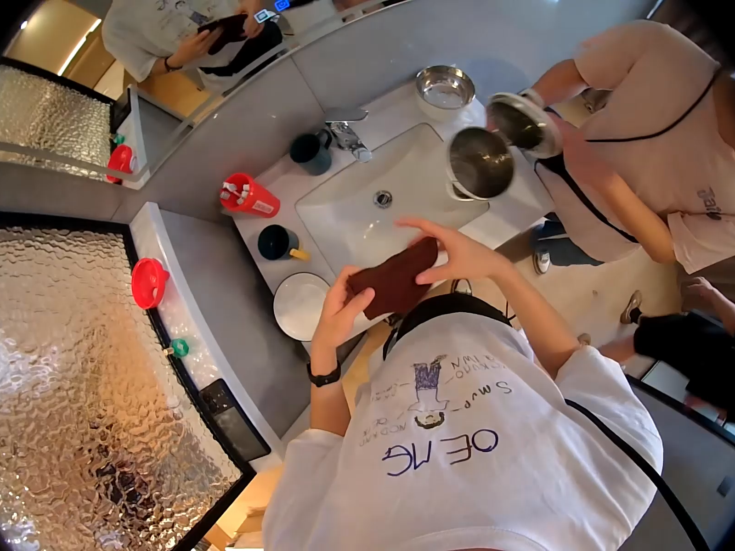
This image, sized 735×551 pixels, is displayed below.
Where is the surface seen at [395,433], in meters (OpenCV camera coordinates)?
(0.031, 0.171, 0.271)

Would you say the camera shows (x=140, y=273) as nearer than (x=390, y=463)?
No

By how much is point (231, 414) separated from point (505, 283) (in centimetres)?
50.6

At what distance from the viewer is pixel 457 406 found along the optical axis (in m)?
0.284

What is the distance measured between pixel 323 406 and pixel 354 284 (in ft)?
0.681

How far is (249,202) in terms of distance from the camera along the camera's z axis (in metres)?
0.597

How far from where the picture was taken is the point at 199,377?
442 mm

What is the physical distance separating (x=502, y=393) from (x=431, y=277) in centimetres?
18.8

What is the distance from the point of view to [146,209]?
46.3 centimetres

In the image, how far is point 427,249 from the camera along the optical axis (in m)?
0.394

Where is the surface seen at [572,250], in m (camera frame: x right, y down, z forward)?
(0.637, -0.089, 0.707)

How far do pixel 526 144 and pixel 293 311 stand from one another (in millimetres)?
644

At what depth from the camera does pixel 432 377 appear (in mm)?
363

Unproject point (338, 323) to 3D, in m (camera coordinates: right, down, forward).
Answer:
(-0.039, 0.065, 0.374)

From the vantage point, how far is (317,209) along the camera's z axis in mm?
763

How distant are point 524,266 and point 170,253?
1.614 m

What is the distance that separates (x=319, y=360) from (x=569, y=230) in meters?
0.727

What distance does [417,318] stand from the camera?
0.618 metres

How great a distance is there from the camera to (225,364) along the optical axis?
0.463 meters
